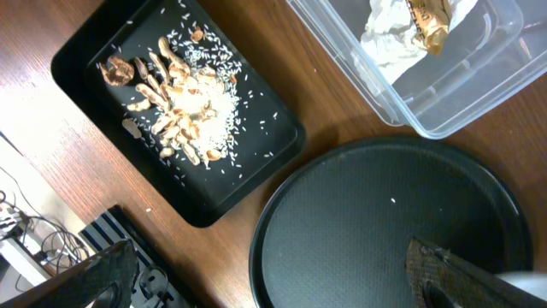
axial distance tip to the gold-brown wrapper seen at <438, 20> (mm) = 242
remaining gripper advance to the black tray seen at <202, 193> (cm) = 24.7
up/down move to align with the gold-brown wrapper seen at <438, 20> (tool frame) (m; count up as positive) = 0.072
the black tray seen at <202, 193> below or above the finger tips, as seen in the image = above
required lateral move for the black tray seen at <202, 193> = left
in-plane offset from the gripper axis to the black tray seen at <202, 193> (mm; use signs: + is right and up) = [-98, -143]
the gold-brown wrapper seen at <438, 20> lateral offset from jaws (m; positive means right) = 0.168
